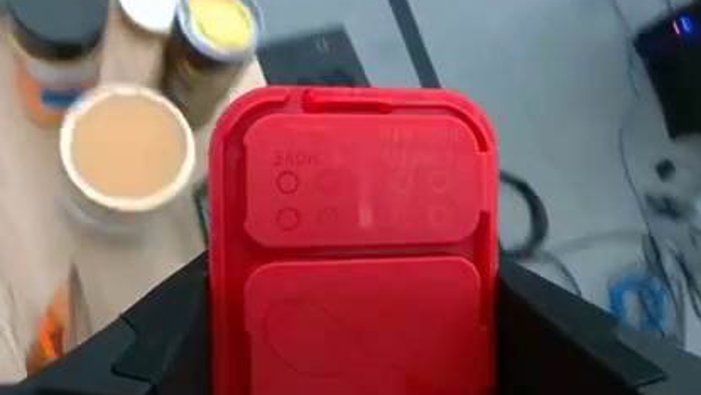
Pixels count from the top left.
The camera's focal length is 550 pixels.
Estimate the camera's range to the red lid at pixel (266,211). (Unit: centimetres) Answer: 8.3cm
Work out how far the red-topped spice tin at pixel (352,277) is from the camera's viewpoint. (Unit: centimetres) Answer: 8.5cm
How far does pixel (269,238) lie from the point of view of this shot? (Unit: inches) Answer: 3.3in
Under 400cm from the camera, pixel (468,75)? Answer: yes
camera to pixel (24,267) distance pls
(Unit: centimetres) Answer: 29.9cm
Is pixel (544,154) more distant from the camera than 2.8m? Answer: no
